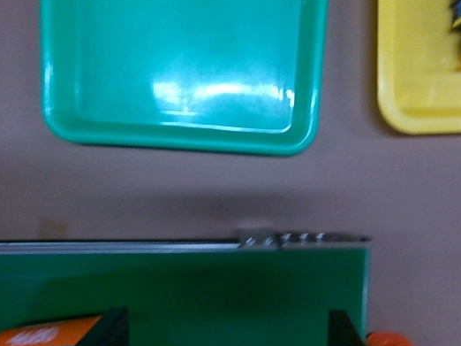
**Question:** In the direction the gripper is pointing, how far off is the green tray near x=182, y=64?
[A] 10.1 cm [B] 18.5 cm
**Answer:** B

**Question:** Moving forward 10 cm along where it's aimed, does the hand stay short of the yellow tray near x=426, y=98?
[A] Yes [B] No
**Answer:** A

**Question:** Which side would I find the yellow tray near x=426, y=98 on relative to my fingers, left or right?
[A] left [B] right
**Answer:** B

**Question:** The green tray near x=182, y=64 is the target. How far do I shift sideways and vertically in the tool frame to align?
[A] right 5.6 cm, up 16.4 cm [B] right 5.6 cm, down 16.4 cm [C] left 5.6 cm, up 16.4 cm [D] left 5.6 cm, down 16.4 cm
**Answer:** C

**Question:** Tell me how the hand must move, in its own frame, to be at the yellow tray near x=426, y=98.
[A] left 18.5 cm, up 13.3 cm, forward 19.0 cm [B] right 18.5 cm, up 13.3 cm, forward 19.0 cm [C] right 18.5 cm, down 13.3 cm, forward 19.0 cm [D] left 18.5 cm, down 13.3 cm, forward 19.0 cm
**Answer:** B

